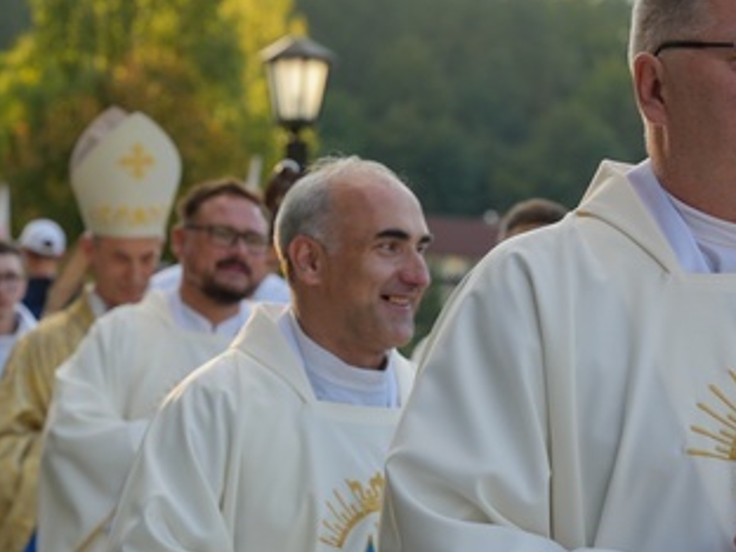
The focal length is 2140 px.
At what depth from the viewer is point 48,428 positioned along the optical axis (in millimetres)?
6829

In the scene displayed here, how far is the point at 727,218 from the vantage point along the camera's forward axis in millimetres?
3509

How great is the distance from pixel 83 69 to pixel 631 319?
154 ft

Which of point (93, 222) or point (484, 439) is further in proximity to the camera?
point (93, 222)

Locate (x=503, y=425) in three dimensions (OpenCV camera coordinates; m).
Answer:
(0.21, 0.23, 3.35)

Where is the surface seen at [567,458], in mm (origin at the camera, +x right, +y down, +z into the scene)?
(311, 286, 3347)

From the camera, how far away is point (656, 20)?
11.5 feet

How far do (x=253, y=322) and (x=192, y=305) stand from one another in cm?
176

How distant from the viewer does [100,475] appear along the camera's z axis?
666 centimetres

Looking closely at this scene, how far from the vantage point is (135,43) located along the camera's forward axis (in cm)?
4936

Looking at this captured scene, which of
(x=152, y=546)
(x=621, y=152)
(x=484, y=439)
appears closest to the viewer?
(x=484, y=439)

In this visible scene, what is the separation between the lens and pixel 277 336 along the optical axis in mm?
5210

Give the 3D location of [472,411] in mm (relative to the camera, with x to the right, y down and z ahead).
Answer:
(164, 213, 3353)

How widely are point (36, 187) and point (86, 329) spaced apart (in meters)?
41.5

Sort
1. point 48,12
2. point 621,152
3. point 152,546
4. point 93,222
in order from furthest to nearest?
point 621,152
point 48,12
point 93,222
point 152,546

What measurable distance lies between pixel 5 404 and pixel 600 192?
468 centimetres

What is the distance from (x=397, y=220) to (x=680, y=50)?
169 centimetres

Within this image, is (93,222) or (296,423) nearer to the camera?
(296,423)

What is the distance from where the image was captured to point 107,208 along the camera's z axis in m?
8.37

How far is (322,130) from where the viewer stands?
76.5m

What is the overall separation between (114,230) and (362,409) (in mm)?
3323

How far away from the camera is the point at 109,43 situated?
161 feet

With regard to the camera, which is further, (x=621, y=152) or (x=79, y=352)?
(x=621, y=152)
